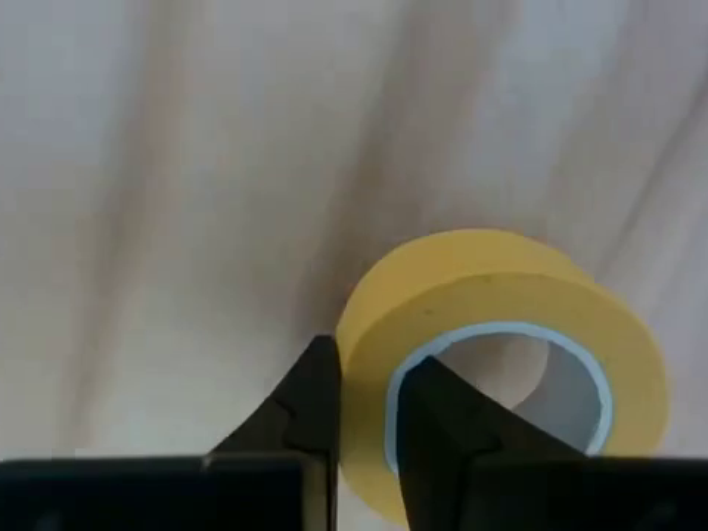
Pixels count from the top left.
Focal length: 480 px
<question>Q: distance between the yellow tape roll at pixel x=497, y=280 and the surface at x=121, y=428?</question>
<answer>Approximately 3.8 inches.</answer>
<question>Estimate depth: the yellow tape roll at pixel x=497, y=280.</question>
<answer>Approximately 3.3 inches.</answer>
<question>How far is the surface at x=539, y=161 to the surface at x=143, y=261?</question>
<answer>Approximately 3.5 inches.</answer>
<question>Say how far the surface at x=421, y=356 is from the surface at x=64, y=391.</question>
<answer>Approximately 3.3 inches.</answer>
